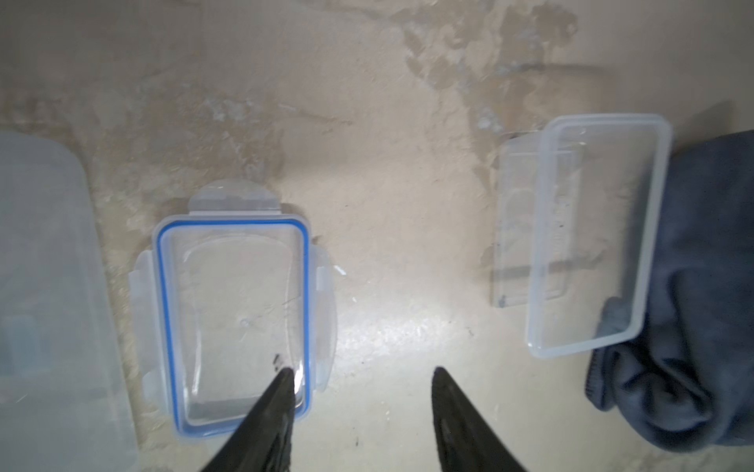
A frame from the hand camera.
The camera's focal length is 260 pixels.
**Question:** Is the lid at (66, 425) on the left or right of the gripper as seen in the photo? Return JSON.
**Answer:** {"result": "left"}

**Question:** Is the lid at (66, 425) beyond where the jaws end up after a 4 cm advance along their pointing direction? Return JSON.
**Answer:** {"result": false}

